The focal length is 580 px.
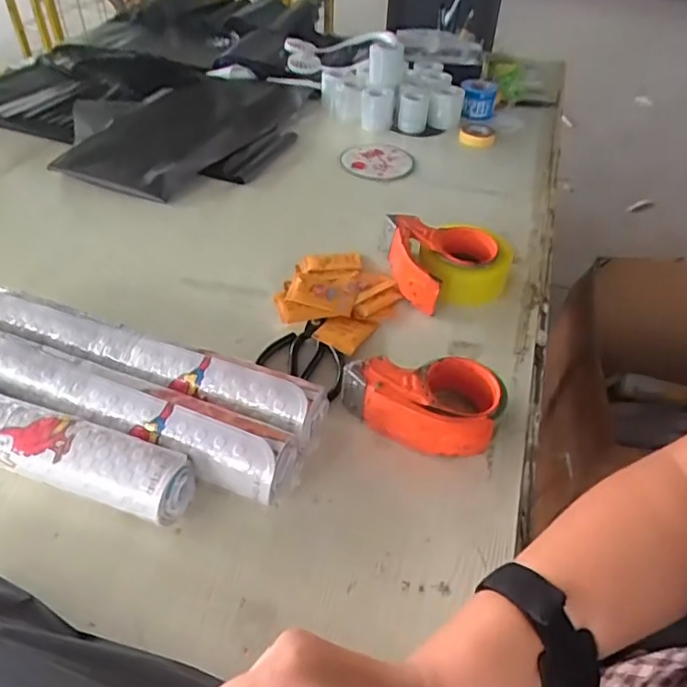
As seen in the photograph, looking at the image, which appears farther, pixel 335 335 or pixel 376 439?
pixel 335 335

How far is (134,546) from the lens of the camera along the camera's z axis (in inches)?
20.25

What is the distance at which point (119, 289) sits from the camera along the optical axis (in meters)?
0.780

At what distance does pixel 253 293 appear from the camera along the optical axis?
75.8cm

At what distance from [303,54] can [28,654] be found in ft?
4.309

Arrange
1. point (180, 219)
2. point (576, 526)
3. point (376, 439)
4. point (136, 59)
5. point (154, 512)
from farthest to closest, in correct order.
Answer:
point (136, 59), point (180, 219), point (376, 439), point (154, 512), point (576, 526)

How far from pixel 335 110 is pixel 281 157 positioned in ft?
1.064

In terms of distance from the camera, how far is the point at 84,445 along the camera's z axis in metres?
0.502

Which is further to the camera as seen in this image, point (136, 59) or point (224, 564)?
point (136, 59)

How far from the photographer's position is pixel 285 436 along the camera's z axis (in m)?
0.536

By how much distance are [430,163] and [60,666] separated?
3.235ft

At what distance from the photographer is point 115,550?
0.512 meters

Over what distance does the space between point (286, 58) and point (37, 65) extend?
54.5cm

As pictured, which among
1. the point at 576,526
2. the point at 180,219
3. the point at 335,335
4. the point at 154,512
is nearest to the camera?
the point at 576,526

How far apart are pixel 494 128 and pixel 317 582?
104.3cm

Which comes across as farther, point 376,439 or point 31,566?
point 376,439

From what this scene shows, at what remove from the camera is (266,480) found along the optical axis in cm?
51.5

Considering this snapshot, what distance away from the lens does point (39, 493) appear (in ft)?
1.801

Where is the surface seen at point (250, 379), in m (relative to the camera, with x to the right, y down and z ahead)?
(-0.092, 0.036, 0.572)

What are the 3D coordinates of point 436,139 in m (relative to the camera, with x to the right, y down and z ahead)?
(0.192, -0.419, 1.187)

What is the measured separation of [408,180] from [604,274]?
569 millimetres

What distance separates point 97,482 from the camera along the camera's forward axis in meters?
0.496

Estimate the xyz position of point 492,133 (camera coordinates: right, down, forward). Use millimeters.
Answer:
(312, -439, 1211)
